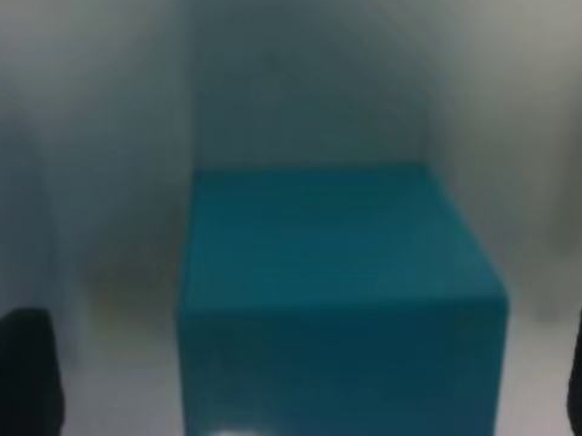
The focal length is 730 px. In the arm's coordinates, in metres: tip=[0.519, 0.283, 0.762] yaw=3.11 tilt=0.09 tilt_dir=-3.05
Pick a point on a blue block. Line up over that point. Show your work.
Blue block: at (342, 310)
Where the gripper would land: (327, 329)
Offset right in the picture ≈ -0.001 m
Offset up in the picture ≈ 0.020 m
Picture right, in the arm's axes = (cos(yaw), sin(yaw)) = (cos(3.11), sin(3.11)) = (-1.000, 0.032)
Picture up, in the arm's axes = (-sin(yaw), cos(yaw)) = (-0.032, -1.000)
Move = offset right × picture right + offset up × picture up = -0.001 × (-1.000, 0.032) + 0.020 × (-0.032, -1.000) = (0.000, -0.020) m
New position = tip + move = (0.519, 0.283) + (0.000, -0.020) = (0.519, 0.263) m
Distance to move = √(0.000² + (-0.020)²) = 0.02000 m
Lined up to begin with (within 0.02 m)? 0.02000 ≥ 0.02, so no
